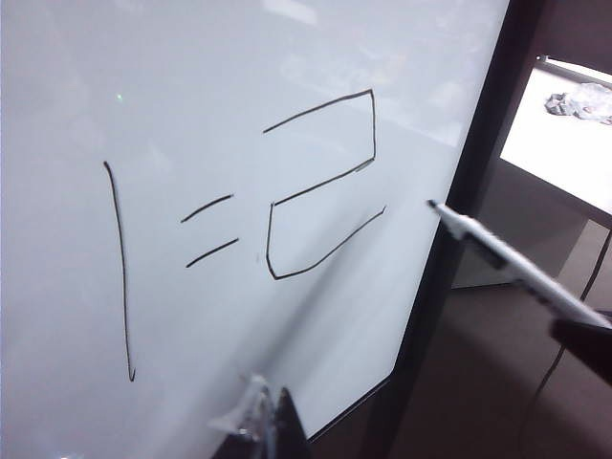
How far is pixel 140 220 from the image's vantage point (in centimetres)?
18.6

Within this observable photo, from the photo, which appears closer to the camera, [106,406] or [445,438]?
[106,406]

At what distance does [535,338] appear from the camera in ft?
4.827

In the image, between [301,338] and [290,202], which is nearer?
[290,202]

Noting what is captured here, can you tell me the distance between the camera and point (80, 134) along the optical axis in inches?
6.06

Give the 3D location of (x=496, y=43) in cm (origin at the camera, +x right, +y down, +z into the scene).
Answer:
(12.8, -13.1, 30.6)

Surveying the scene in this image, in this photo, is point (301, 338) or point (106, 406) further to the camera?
point (301, 338)

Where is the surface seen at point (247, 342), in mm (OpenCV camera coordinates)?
(-44, 74, 288)

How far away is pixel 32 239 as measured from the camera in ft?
0.528

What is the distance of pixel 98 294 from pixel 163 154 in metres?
0.069

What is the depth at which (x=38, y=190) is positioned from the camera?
0.505 feet

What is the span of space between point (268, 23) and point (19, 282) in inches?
5.58

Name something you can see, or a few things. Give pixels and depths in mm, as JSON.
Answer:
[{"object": "pen", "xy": [508, 263], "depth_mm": 250}]

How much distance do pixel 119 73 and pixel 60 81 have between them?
0.062ft

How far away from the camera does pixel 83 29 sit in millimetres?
139

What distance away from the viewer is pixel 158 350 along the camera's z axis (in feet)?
0.772

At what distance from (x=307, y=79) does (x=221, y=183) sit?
0.212 feet

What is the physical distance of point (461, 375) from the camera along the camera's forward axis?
133.2 centimetres
